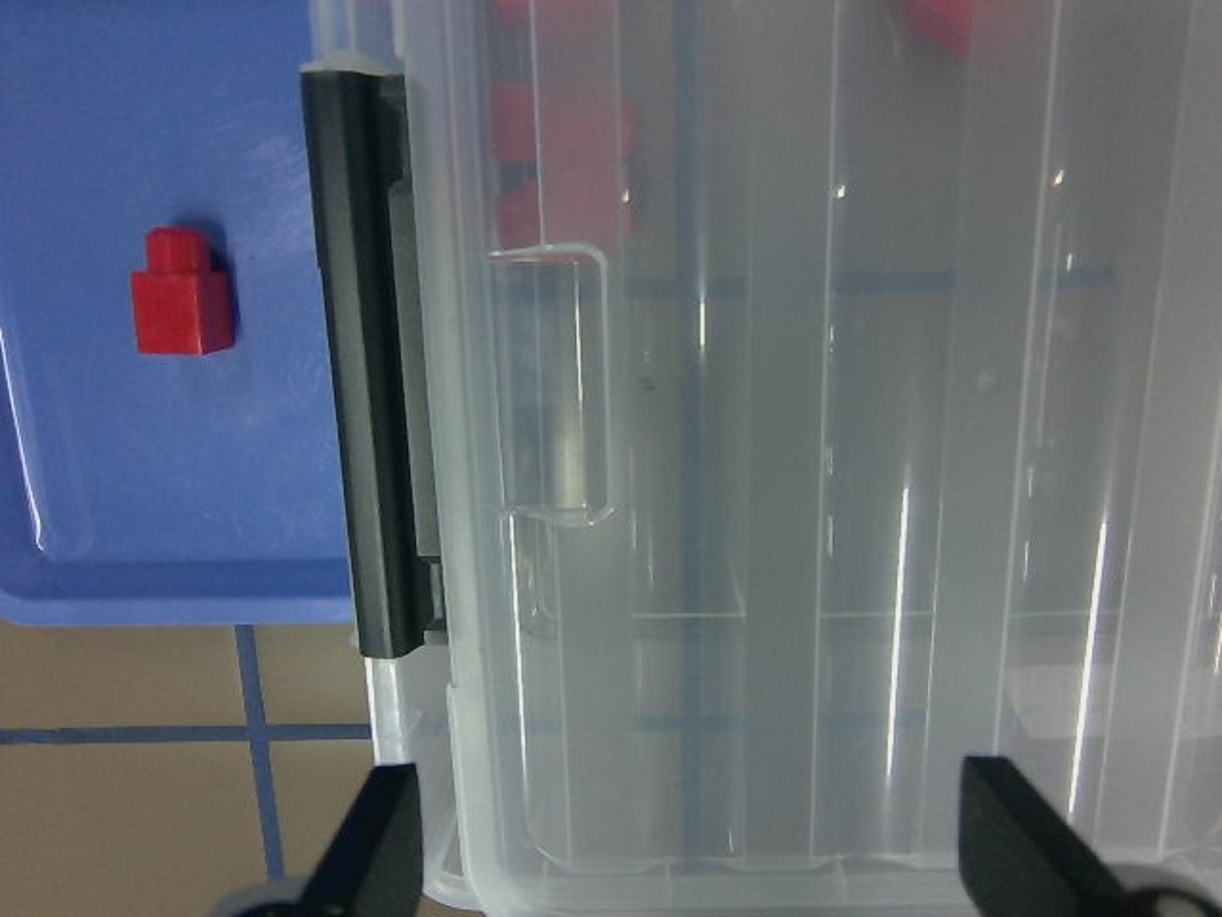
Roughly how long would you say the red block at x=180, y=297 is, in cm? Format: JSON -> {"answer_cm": 5.7}
